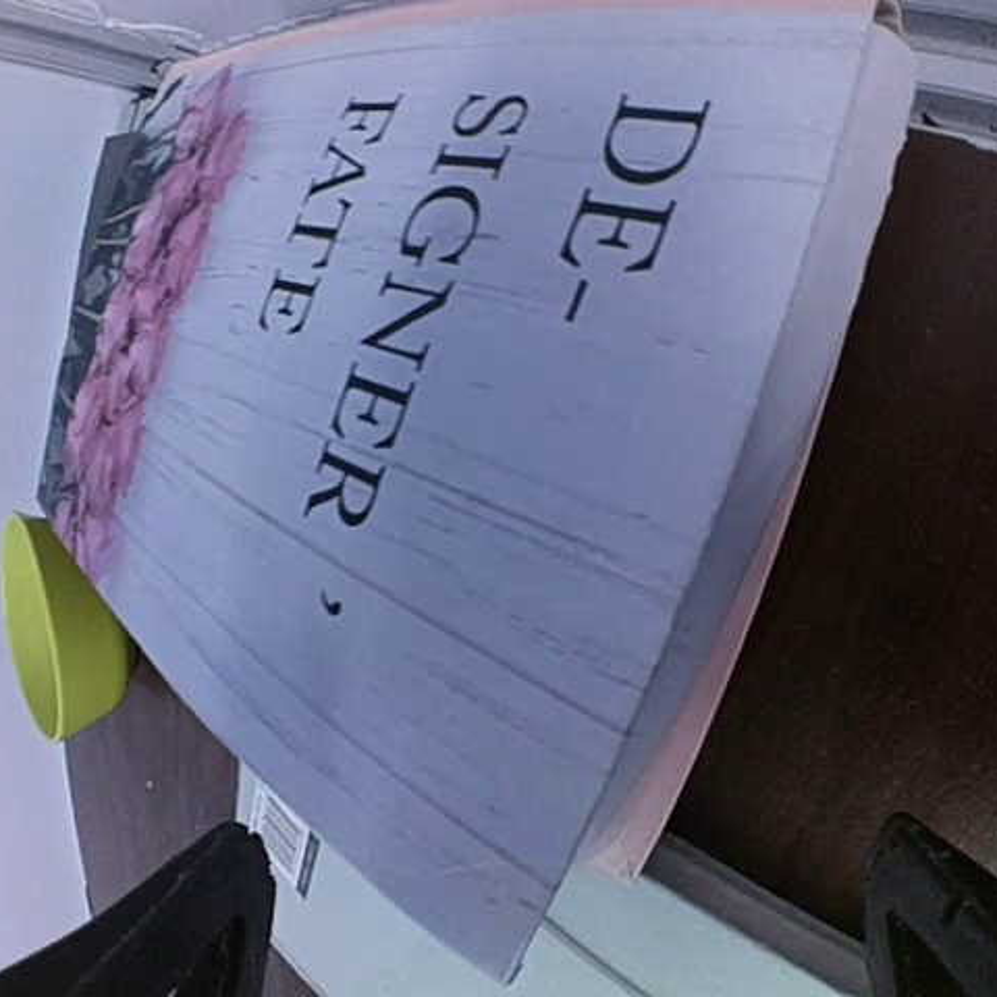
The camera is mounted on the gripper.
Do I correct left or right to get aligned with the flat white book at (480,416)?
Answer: left
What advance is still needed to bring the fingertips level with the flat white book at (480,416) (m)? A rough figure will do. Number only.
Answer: 0.03
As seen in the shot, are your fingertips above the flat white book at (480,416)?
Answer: no
